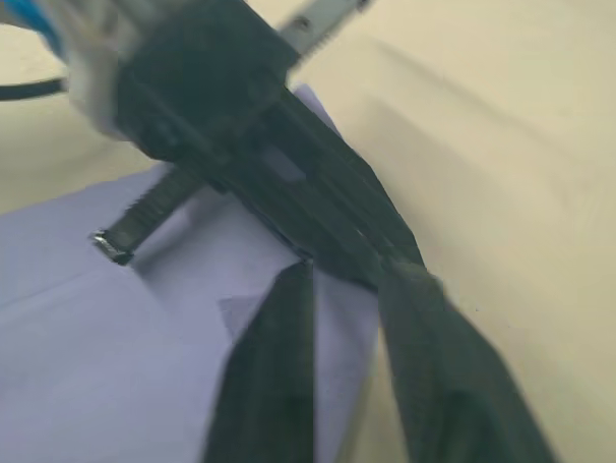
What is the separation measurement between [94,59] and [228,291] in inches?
3.19

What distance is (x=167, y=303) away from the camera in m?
0.138

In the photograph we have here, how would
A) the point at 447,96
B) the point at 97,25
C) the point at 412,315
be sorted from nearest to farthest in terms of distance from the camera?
the point at 412,315 → the point at 97,25 → the point at 447,96

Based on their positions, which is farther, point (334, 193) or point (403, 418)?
point (334, 193)

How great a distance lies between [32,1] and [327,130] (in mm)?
95

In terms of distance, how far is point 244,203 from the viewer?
132 mm

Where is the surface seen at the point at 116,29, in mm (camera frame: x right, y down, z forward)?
(-52, -55, 106)

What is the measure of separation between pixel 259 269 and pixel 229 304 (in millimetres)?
16

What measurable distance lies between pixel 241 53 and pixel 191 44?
14 millimetres

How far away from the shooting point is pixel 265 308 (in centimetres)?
7.7

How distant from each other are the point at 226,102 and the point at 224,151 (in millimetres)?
14

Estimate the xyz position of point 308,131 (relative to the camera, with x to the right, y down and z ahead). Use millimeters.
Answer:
(0, -32, 126)

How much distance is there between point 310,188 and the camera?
0.122 meters

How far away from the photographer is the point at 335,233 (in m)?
0.123

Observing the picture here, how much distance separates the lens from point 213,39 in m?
0.107

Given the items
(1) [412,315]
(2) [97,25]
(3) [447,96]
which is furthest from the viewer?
(3) [447,96]

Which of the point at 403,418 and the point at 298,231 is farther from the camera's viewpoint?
the point at 298,231

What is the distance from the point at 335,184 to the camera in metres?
0.123

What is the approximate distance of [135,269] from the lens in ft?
0.473

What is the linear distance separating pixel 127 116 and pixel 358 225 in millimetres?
77

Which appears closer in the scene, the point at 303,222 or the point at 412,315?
the point at 412,315

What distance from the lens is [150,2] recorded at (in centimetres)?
10.4

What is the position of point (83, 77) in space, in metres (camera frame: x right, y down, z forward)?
(-0.065, -0.044, 0.113)
